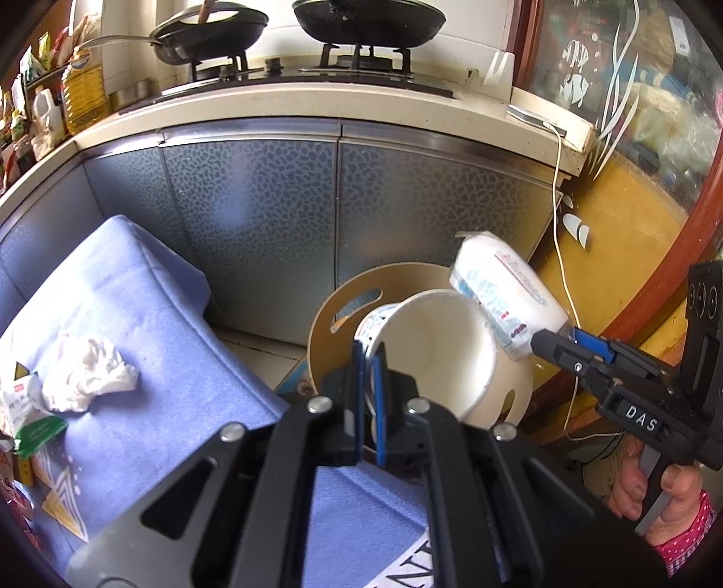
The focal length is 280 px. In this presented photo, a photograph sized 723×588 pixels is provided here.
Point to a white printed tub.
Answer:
(434, 353)

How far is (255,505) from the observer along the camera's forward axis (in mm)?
41

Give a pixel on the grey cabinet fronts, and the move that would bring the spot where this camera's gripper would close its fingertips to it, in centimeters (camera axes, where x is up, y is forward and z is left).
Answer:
(289, 204), offset (17.9, 33.1, 13.2)

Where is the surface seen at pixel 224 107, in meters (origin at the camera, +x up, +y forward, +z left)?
(0.273, 0.321, 0.215)

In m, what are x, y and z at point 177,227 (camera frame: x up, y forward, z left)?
(0.139, 0.539, 0.444)

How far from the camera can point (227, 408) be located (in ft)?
0.468

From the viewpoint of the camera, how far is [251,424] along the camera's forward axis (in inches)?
5.46

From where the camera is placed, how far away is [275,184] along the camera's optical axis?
436 mm

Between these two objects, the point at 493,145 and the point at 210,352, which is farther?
the point at 493,145

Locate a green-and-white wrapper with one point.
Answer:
(32, 421)

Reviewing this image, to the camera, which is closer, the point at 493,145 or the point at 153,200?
the point at 493,145

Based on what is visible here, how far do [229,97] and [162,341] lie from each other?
1.176 ft

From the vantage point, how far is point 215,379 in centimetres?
15.3

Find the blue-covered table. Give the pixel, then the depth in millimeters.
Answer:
(136, 326), 164 millimeters

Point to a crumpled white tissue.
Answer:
(86,376)

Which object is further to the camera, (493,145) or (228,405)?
(493,145)

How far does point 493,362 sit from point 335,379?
81mm

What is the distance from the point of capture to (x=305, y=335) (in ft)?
2.546

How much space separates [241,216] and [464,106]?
43.3 cm

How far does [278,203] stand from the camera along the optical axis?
1.523 ft

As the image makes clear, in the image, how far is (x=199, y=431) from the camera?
0.129 m

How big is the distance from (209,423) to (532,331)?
21.2 centimetres
